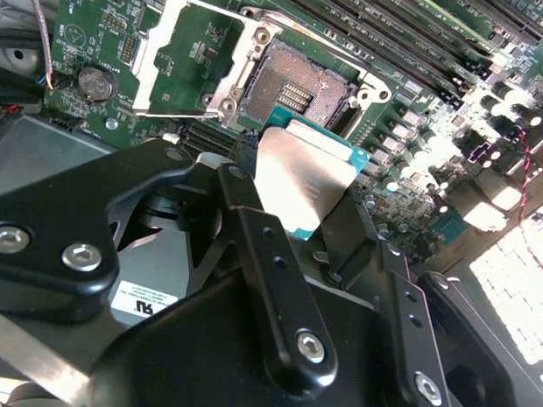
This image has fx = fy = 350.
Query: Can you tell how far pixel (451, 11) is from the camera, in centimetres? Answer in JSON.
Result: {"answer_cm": 18.7}
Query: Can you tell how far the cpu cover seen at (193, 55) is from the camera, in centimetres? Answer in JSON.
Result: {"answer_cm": 20.4}
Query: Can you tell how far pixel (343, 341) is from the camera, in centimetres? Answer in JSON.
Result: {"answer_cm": 7.9}
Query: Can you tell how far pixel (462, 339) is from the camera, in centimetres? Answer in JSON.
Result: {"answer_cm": 10.1}
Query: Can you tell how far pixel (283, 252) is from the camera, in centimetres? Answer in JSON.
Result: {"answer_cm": 8.4}
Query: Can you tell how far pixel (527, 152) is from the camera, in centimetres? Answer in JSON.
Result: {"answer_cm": 20.6}
